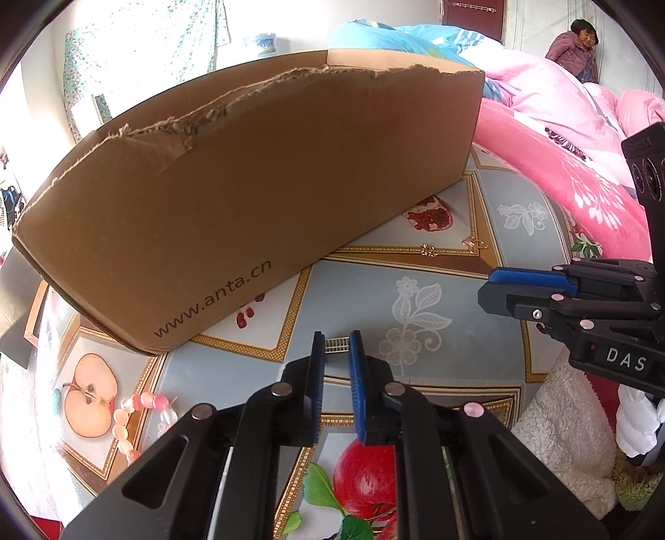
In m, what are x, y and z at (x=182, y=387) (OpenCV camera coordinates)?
(-0.081, 0.058, 0.112)

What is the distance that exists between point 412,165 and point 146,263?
0.516 ft

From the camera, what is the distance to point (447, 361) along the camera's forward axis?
0.388 ft

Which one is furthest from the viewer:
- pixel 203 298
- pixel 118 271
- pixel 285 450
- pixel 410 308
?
pixel 410 308

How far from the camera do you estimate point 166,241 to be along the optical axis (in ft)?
0.27

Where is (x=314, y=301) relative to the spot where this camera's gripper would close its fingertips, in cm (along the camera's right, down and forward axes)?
(-1.0, -2.3, 1.2)

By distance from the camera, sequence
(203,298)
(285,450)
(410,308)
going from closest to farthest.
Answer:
(285,450), (203,298), (410,308)

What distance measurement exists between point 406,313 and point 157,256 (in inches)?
4.93

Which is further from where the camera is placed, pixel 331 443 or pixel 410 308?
pixel 410 308

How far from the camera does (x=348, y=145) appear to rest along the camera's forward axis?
10.8 centimetres

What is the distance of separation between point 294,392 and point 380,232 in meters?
0.13

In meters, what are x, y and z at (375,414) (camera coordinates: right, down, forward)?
(0.013, 0.040, 0.069)

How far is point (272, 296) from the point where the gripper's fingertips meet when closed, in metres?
0.04

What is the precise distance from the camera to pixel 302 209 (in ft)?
0.39

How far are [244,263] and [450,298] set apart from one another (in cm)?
11.6

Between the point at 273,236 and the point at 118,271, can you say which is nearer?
the point at 118,271

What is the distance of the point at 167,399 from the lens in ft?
0.34

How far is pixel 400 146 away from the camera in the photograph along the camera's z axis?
129 mm

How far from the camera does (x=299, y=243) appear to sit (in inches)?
5.32

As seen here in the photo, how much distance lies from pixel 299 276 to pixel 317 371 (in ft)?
0.25

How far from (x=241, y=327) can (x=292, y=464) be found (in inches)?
3.05

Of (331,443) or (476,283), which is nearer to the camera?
(331,443)

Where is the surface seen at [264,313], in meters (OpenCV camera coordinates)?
(-0.038, 0.019, 0.139)

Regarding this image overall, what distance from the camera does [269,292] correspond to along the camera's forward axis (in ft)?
0.48

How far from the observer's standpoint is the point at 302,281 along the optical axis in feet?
0.49

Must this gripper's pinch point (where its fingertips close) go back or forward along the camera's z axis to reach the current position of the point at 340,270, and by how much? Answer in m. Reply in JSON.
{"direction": "forward", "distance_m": 0.024}

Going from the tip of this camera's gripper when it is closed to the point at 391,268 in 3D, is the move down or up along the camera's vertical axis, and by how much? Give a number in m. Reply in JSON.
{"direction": "up", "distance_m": 0.042}
